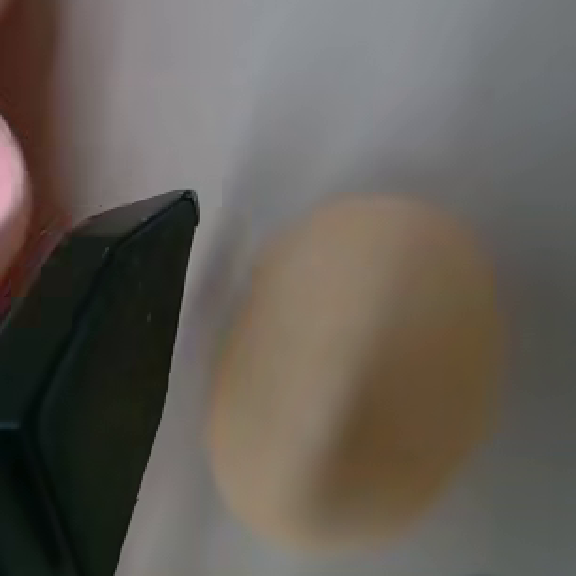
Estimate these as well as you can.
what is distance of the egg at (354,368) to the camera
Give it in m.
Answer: 0.10 m
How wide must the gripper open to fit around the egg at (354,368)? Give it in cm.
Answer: 4 cm
